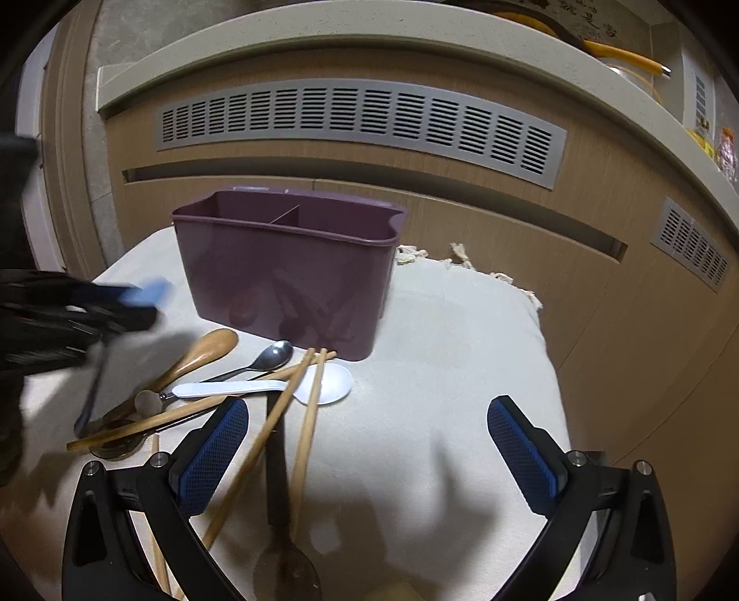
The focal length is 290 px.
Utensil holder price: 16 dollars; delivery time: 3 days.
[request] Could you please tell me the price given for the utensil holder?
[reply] 16 dollars
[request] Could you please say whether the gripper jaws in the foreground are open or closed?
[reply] The gripper jaws in the foreground are open.
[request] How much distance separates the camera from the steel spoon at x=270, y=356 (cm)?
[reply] 21.6
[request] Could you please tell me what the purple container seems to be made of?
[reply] Smooth, glossy plastic
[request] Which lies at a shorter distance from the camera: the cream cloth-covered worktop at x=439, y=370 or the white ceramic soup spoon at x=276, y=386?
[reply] white ceramic soup spoon
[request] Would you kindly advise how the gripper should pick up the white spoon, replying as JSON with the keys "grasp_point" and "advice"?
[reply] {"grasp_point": "handle", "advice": "Close the jaws gently and lift slowly, as other utensils lie against it."}
